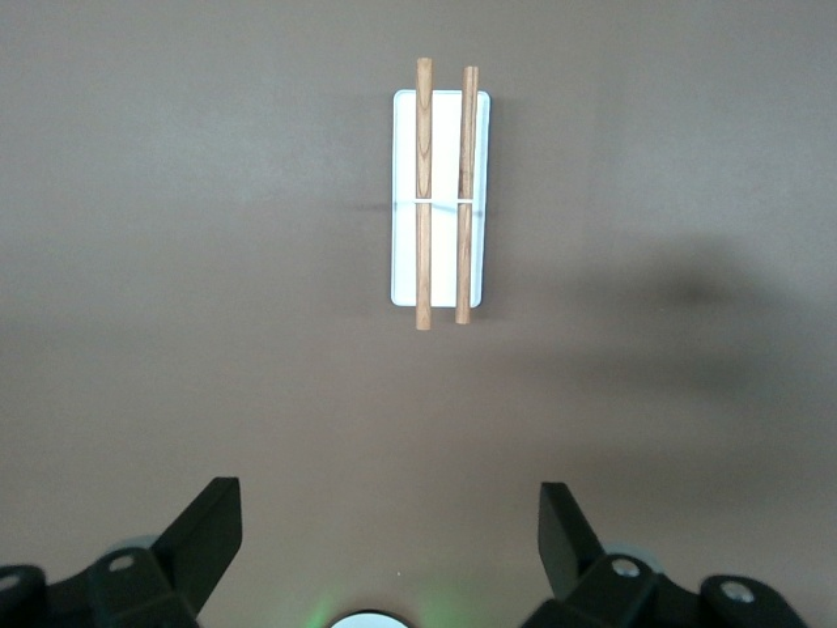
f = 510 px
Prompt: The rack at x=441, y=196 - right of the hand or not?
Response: Yes.

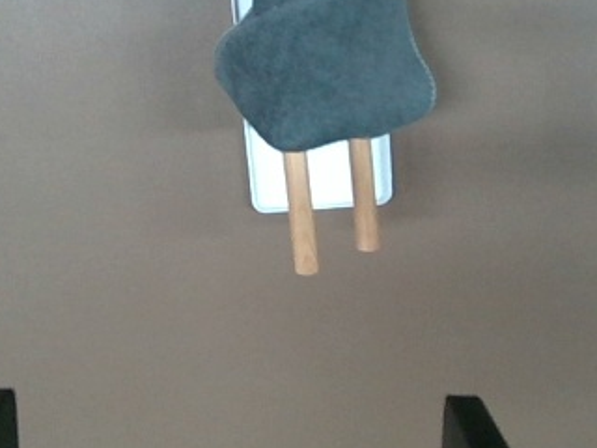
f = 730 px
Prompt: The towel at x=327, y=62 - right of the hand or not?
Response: Yes.

